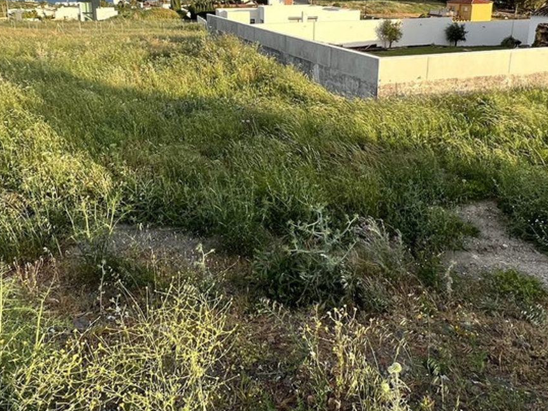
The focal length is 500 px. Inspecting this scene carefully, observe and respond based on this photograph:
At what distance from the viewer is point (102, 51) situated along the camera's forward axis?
11968mm

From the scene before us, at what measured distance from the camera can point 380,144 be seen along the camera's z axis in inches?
250

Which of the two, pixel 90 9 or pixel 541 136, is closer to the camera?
pixel 541 136

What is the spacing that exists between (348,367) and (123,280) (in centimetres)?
163

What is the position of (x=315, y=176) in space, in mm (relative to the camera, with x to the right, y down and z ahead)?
(420, -349, 5188)

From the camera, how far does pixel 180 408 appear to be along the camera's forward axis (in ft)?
7.92

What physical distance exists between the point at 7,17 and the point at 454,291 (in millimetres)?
36583

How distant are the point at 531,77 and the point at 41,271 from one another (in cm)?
993

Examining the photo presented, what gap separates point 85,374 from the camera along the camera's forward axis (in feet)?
7.92

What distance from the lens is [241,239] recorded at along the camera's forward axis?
4.11 meters

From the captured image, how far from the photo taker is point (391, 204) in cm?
472

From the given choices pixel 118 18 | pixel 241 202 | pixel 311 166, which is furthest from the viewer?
pixel 118 18

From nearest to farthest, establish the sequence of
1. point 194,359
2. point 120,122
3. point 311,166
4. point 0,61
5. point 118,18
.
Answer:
1. point 194,359
2. point 311,166
3. point 120,122
4. point 0,61
5. point 118,18

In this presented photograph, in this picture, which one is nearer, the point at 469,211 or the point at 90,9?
the point at 469,211

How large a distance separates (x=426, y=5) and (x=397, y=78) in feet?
133

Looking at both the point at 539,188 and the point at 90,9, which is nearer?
the point at 539,188

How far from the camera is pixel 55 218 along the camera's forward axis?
4.30 meters

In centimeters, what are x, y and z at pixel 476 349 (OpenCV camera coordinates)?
(112, 75, 301)

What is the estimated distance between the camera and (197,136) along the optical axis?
6.29 metres

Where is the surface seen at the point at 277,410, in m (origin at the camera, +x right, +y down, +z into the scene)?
(0.01, 0.89, 2.48)

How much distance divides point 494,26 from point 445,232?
2057 centimetres

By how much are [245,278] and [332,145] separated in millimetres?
2821

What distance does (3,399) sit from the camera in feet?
7.30
